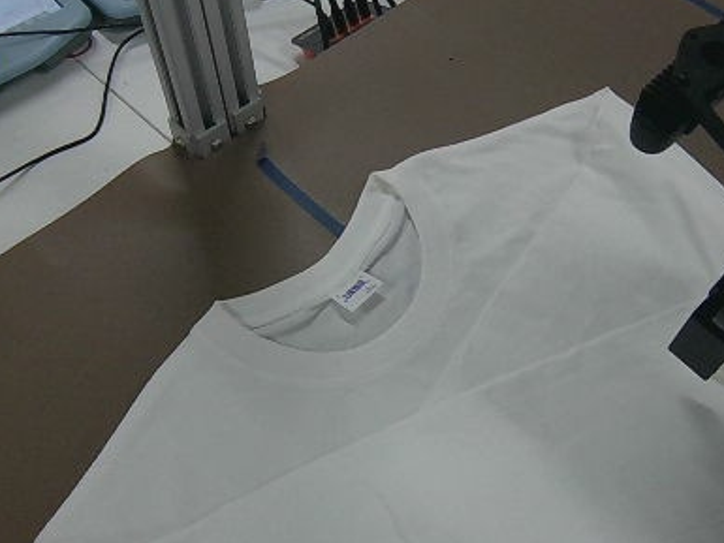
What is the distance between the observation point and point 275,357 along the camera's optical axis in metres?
0.566

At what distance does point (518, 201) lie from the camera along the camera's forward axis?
0.632m

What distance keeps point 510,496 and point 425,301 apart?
0.145 m

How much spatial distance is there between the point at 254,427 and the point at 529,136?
1.012 feet

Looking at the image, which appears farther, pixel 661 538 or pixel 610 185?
pixel 610 185

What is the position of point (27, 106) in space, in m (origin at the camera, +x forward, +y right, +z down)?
(0.852, -0.313, -0.155)

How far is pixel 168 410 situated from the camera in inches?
21.54

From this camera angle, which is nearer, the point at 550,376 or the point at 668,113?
the point at 668,113

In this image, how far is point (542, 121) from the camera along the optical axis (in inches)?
26.72

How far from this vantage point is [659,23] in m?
0.741

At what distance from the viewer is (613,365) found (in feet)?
1.802

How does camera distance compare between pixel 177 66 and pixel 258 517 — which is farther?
pixel 177 66

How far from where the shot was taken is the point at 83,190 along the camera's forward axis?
0.791 meters

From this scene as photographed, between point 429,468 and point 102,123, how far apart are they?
49.6 centimetres

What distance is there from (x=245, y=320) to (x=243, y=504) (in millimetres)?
126

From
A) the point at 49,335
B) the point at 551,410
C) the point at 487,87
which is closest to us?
the point at 551,410

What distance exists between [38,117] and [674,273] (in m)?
0.591

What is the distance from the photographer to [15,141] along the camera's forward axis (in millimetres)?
826

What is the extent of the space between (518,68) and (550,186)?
5.08 inches

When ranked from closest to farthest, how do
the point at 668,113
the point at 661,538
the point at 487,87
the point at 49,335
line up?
the point at 668,113
the point at 661,538
the point at 49,335
the point at 487,87

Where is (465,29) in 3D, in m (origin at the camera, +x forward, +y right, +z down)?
(0.743, 0.088, -0.207)

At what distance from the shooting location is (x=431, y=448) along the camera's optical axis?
1.720 feet

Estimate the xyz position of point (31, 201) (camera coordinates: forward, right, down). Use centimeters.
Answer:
(78.5, -28.5, -6.0)
